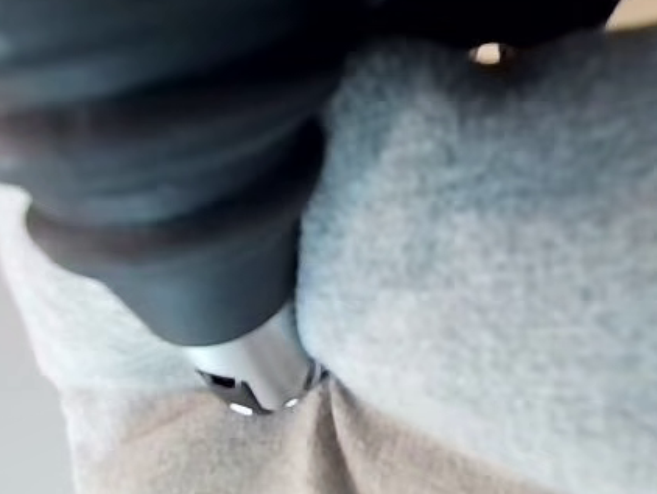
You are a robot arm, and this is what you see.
(1) What is the distance between point (391, 449) and point (506, 53), measured point to point, in centimeters?
Solution: Around 6.3 cm, point to point.
(2) depth from camera for point (463, 248)
In centimeters, please.
Solution: About 6.1 cm.
(3) Say the depth of point (477, 384). In centimeters, please.
Solution: 6.2 cm.
(4) Taking 11 cm as the threshold, is point (436, 162) beyond it from the camera?
Solution: No.
(5) At what distance from the camera does point (330, 183) appear, in centimeters?
Solution: The camera is 6.9 cm from point (330, 183).
(6) What's the distance to point (506, 53) from the camera position, in centimeters?
Solution: That's 7.1 cm.
